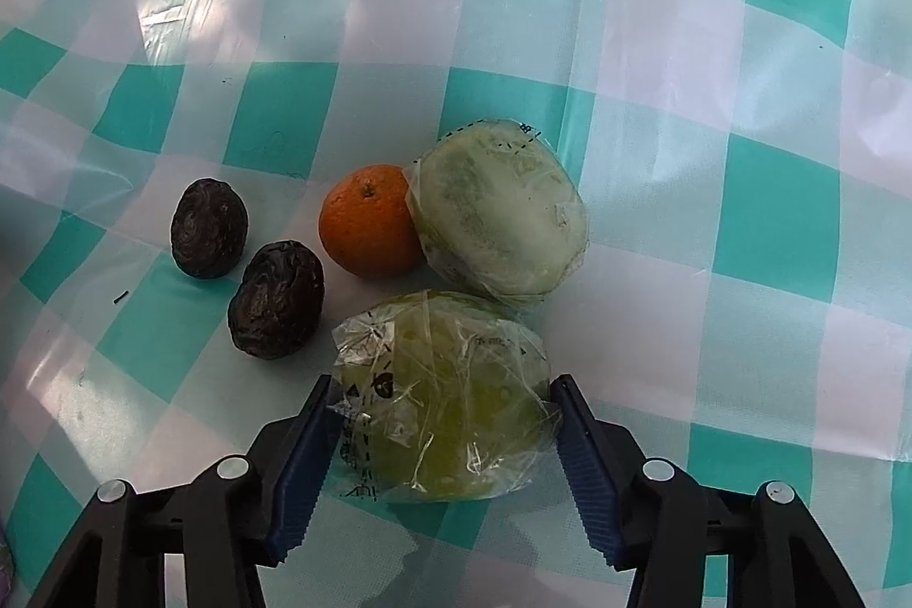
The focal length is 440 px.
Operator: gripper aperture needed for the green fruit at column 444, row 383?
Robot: 5.2 cm.
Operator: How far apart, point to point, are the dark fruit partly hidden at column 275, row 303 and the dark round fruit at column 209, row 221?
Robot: 5.3 cm.
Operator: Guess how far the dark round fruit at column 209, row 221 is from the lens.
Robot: 15.0 cm.
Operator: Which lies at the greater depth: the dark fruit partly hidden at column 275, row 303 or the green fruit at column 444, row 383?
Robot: The dark fruit partly hidden.
